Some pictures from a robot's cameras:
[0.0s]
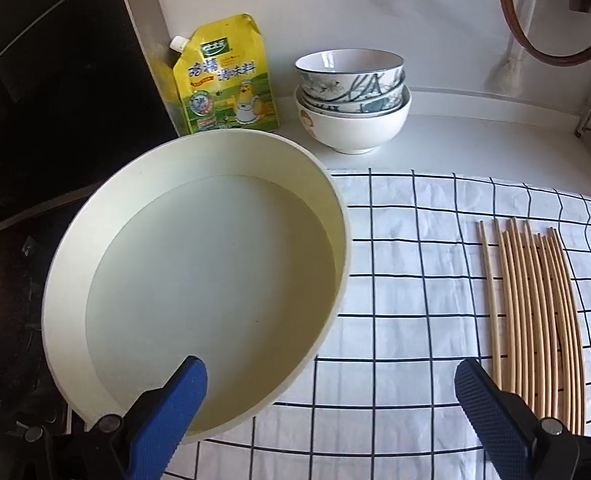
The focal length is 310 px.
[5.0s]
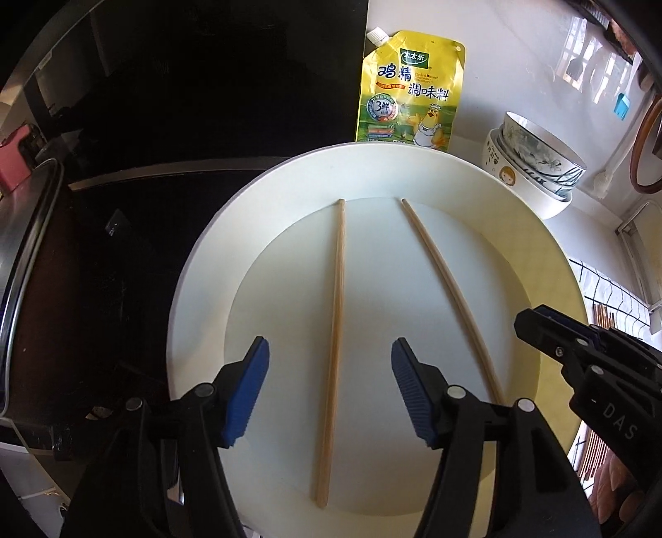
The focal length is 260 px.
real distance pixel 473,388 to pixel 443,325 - 54 millimetres
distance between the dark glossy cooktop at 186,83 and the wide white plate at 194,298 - 233 millimetres
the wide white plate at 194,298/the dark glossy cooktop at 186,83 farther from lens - The dark glossy cooktop
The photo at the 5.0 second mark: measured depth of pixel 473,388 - 151 millimetres
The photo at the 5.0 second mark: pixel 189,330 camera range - 125 millimetres
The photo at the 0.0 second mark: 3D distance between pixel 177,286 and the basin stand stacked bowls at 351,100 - 241 millimetres
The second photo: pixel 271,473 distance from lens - 121 millimetres
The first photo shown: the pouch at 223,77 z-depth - 370 millimetres
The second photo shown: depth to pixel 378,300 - 180 millimetres
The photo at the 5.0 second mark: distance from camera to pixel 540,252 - 164 millimetres
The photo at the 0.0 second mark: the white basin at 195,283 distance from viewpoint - 268 millimetres
